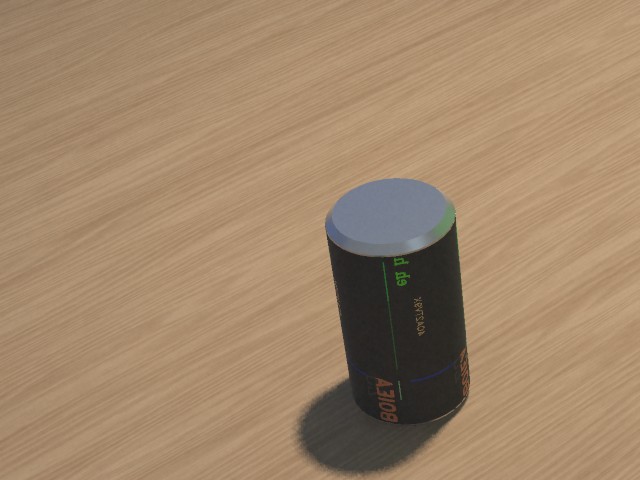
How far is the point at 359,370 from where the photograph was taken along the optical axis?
2.198ft

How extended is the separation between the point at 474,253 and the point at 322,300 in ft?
0.335

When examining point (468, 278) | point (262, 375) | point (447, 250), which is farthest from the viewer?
point (468, 278)

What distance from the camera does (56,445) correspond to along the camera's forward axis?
0.707 metres

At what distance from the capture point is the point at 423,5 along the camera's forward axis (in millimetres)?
1100

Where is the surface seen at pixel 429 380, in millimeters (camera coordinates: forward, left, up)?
(661, -57, -73)

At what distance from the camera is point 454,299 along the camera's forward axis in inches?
25.46

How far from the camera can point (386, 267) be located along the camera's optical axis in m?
0.616

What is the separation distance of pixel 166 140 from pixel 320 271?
223mm

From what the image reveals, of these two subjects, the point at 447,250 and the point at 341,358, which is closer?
the point at 447,250

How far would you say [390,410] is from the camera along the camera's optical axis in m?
0.673

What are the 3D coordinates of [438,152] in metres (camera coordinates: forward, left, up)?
(0.903, -0.085, 0.062)

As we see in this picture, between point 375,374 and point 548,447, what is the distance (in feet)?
0.319

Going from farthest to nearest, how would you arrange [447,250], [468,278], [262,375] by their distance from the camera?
[468,278] → [262,375] → [447,250]

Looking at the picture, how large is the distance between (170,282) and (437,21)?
1.261 ft

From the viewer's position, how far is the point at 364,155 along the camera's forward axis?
2.994 ft

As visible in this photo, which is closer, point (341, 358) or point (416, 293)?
point (416, 293)

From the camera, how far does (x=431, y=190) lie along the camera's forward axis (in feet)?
2.115

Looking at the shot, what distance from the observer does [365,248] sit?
0.615 meters

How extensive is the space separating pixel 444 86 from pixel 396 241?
1.278ft

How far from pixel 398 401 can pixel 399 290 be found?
75 millimetres

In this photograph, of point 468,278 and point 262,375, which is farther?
point 468,278

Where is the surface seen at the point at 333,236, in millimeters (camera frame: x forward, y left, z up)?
(628, -7, 2)
